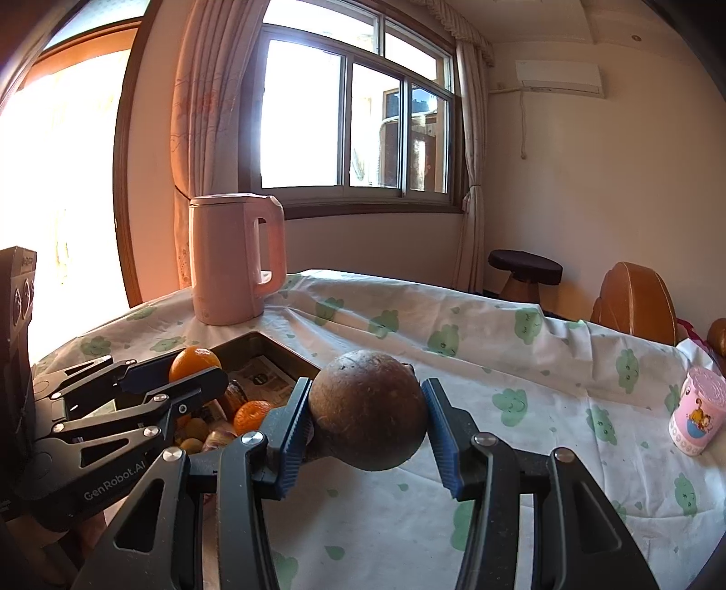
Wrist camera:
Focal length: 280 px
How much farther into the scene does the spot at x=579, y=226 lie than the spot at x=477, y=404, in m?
1.41 m
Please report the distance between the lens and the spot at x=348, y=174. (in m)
1.41 m
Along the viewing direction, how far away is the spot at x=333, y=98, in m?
1.20 m
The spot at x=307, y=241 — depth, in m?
1.33 m
